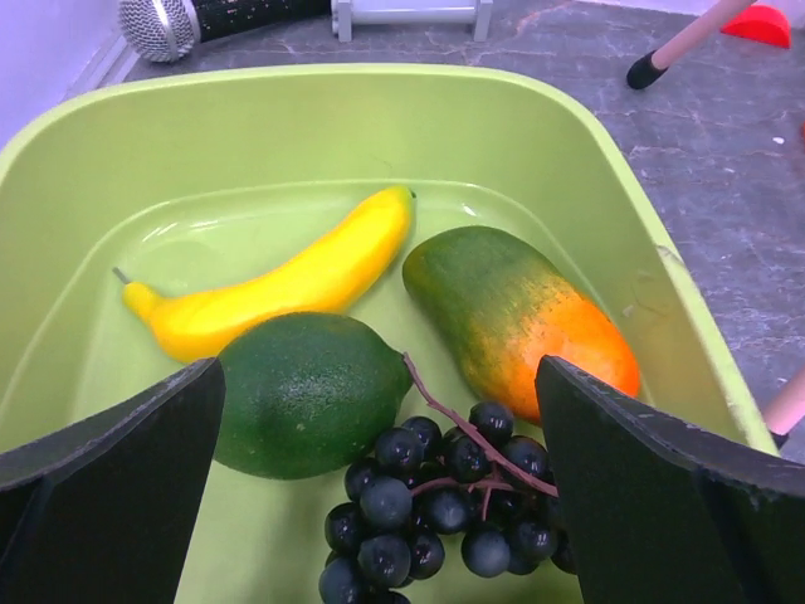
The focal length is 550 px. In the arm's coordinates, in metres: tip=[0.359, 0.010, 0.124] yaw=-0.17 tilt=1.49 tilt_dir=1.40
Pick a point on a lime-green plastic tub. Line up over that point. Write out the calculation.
Lime-green plastic tub: at (176, 179)
Going straight down, the gripper lands at: (378, 451)
Gap right in the image ≈ -0.111 m
Gap up in the image ≈ 0.154 m
Image right, in the arm's axes = (cos(yaw), sin(yaw)) = (cos(-0.17), sin(-0.17)) = (0.986, -0.169)
Image up, in the arm's axes = (-sin(yaw), cos(yaw)) = (0.169, 0.986)
Move = gap right · image right + gap up · image up = -0.111 · (0.986, -0.169) + 0.154 · (0.169, 0.986) = (-0.083, 0.171) m
New position = tip + move = (0.359, 0.010) + (-0.083, 0.171) = (0.276, 0.181) m
Length of the move = √((-0.083)² + 0.171²) = 0.190 m
Lined up before moving (within 0.02 m)? 0.190 ≥ 0.02, so no
